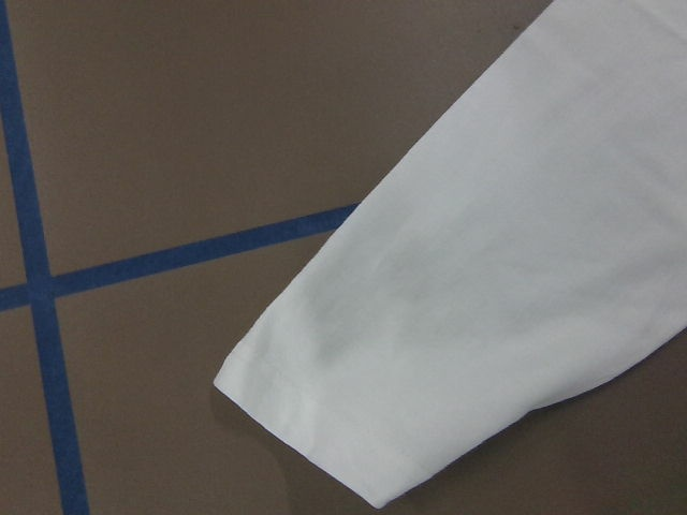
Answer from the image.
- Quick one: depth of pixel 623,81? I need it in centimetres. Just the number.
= 26.3
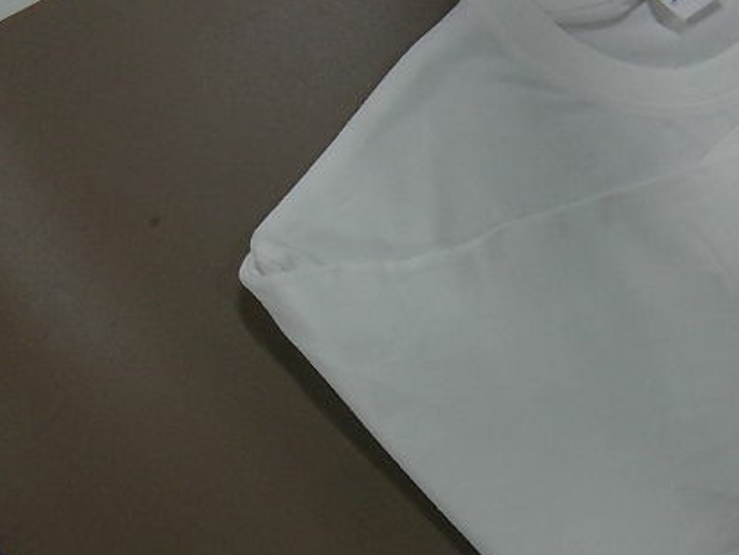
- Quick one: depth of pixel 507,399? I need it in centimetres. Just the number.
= 33.8
